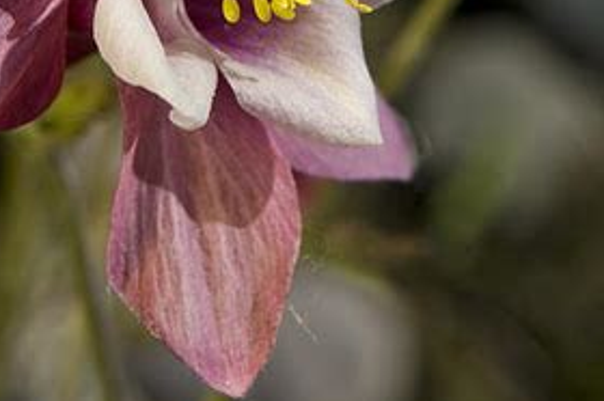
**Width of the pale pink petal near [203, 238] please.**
approx. 15 millimetres

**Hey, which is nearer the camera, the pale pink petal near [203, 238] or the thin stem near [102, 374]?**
the pale pink petal

